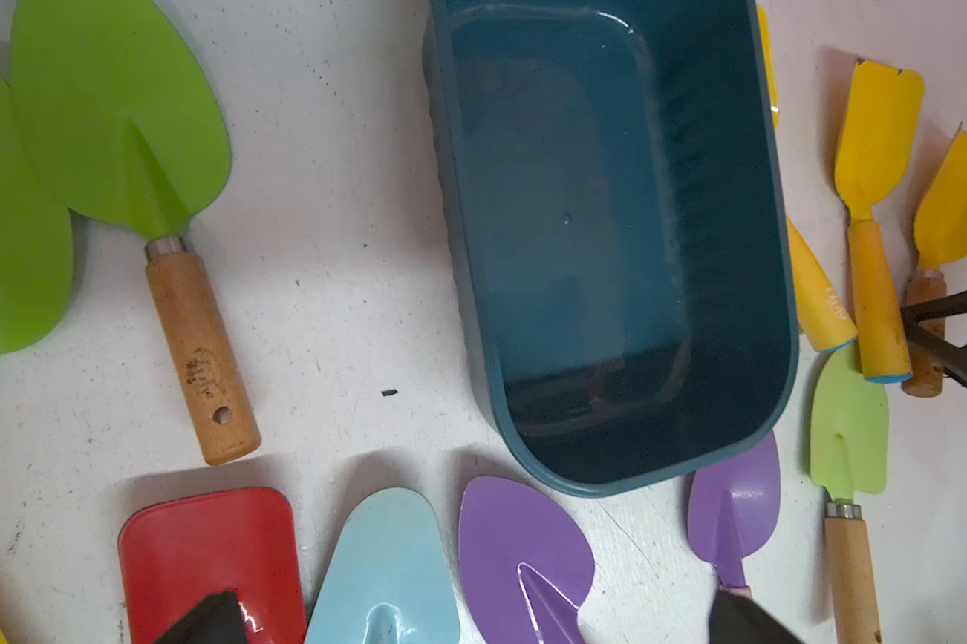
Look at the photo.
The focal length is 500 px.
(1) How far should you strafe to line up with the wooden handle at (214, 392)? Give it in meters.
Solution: About 0.099 meters to the left.
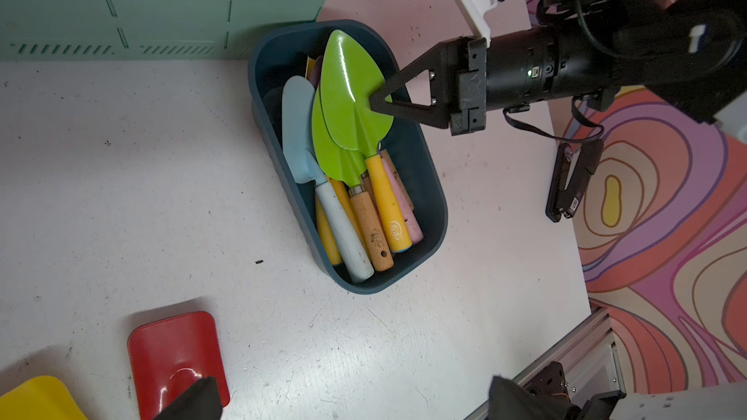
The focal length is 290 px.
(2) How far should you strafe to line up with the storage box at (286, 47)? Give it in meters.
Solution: About 0.063 meters to the left.
